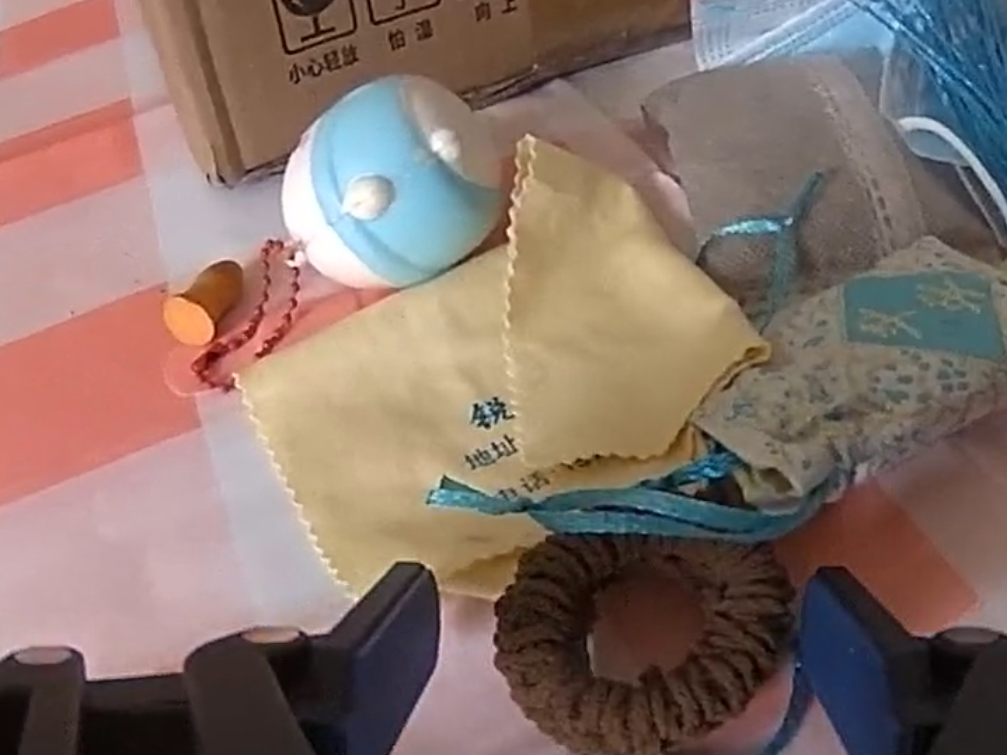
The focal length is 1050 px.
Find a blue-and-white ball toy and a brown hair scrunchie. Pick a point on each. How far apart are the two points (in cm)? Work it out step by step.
Blue-and-white ball toy: pixel (397, 178), depth ~ 20.8 cm
Brown hair scrunchie: pixel (546, 615), depth ~ 15.2 cm
Gap across the image ~ 8.1 cm
Depth gap = 20.8 - 15.2 = 5.6 cm
Straight-line distance = sqrt(gap across the image**2 + depth gap**2) = sqrt(8.1**2 + 5.6**2) = 9.8 cm
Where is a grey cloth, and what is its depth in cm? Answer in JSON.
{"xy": [748, 134], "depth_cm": 24.5}
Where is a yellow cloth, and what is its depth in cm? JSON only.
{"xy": [577, 343], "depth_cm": 21.7}
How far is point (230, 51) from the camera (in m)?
0.242
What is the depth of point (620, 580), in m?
0.167
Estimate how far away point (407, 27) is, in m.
0.265
